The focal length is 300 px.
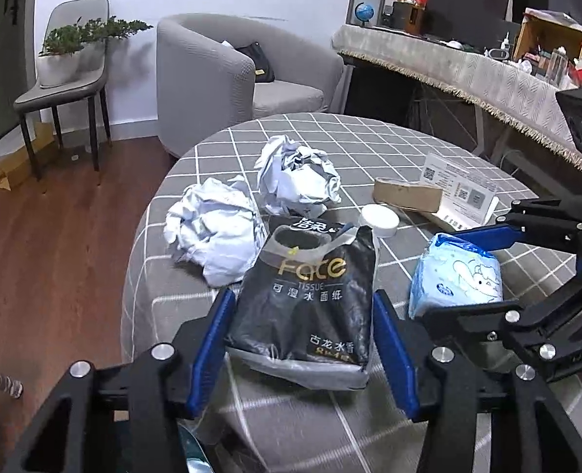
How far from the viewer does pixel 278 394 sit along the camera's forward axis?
12.1 centimetres

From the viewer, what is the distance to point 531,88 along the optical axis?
1.981ft

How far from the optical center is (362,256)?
12.3 centimetres

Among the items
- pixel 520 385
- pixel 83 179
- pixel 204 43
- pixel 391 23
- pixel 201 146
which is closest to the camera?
pixel 520 385

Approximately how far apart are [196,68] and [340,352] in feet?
3.202

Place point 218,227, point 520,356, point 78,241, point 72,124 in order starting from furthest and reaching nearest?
point 72,124, point 78,241, point 218,227, point 520,356

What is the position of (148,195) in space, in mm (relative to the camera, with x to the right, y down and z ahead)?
(-566, -154, 1087)

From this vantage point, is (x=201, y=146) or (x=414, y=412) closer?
(x=414, y=412)

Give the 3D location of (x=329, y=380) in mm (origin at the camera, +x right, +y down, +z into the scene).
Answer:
(13, 50, 96)

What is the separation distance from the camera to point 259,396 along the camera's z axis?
0.119 m

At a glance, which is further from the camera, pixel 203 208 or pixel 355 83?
pixel 355 83

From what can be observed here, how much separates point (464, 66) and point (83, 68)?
5.255ft

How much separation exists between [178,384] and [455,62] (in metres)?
1.217

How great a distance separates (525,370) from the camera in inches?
2.40

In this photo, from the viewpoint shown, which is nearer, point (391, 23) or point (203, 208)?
point (203, 208)

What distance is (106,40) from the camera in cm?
97.0

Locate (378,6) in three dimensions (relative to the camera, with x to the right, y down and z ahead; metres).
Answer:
(0.529, -1.398, 1.374)

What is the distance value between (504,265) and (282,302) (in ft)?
0.687

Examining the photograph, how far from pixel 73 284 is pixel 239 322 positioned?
0.885 m

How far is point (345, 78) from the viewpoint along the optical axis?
1.448 meters

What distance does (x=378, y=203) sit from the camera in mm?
253

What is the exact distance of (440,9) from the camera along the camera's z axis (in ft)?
3.897

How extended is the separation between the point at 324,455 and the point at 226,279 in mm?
102
